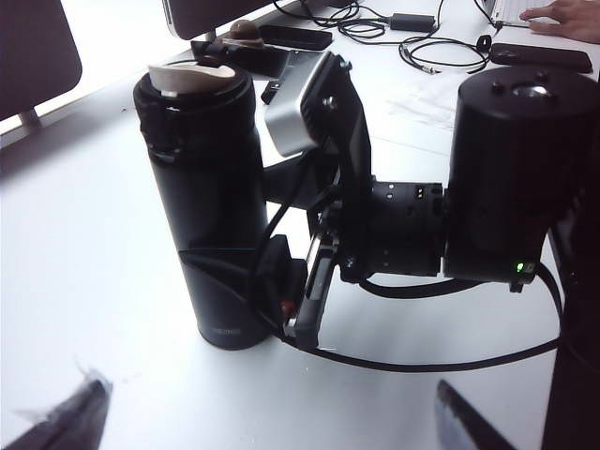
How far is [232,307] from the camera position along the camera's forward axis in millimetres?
294

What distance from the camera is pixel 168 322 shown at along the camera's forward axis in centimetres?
34.8

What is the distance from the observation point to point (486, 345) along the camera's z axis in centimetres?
33.0

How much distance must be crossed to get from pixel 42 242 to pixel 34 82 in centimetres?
27.9

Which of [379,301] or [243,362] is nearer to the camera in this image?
[243,362]

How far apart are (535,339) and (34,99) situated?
657 millimetres

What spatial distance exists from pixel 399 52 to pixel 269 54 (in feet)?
2.033

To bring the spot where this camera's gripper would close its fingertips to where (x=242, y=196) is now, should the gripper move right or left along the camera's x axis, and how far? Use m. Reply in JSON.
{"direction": "left", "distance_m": 0.027}

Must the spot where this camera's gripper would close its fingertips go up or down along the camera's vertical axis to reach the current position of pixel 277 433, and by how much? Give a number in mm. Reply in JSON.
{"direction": "down", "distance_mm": 99}

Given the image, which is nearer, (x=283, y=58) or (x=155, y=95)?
(x=155, y=95)

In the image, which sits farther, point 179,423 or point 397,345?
point 397,345

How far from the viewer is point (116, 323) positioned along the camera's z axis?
0.348 m

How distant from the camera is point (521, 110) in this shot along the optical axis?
17.7 cm

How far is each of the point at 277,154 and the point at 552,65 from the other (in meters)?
0.537

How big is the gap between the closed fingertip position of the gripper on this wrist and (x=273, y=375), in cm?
23.0

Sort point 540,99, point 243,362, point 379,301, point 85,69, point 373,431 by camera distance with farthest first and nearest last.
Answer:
point 85,69 > point 379,301 > point 243,362 > point 373,431 > point 540,99

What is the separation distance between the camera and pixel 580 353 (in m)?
0.324

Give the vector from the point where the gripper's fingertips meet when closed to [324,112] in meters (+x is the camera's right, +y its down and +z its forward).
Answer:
(0.017, -0.089, 0.096)

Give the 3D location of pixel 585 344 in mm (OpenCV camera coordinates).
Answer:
(214, 92, 330)

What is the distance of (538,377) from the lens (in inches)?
12.21

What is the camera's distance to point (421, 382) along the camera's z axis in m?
0.308

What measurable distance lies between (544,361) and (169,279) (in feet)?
1.023

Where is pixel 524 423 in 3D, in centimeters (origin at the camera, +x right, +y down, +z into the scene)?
(14.5, 13.2, 28.6)

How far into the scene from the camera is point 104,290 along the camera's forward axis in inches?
14.73

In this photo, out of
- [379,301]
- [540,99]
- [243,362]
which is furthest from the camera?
[379,301]

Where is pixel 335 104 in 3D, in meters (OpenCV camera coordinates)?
(0.012, -0.056, 0.195)

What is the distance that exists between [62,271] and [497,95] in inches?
15.02
